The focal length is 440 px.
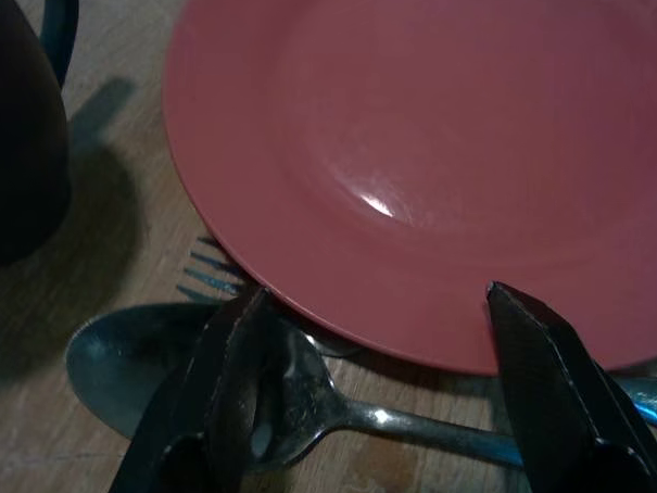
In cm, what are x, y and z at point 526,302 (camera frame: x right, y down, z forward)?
(4.2, 1.2, 9.4)

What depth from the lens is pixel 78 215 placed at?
5.77 inches

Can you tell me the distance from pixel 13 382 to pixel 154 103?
100mm

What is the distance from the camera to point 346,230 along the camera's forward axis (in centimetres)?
12.8

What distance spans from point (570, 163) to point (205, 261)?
118 mm

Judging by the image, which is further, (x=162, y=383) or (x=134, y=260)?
(x=134, y=260)

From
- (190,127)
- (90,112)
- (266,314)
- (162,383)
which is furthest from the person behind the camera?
(90,112)

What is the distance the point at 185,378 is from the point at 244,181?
65mm

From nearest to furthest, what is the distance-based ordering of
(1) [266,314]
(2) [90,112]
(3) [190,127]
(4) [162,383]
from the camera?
(4) [162,383]
(1) [266,314]
(3) [190,127]
(2) [90,112]

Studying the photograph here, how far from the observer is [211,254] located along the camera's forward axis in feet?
0.45

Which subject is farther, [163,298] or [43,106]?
[163,298]

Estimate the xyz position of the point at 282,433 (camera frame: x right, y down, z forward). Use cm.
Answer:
(-1.1, 4.5, 11.0)

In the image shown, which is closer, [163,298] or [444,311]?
[444,311]

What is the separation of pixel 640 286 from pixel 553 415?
6.3 centimetres

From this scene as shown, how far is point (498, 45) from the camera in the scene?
15.8cm

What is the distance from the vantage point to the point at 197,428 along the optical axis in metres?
0.07

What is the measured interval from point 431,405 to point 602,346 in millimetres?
43

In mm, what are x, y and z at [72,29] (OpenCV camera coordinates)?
(-80, -68, 144)

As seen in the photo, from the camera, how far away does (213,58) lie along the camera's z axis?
14.4cm

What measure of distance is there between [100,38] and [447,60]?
0.14 metres

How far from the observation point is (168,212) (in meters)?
0.14

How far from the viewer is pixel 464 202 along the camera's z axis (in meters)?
0.14

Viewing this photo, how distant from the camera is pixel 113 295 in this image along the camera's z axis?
0.13 meters
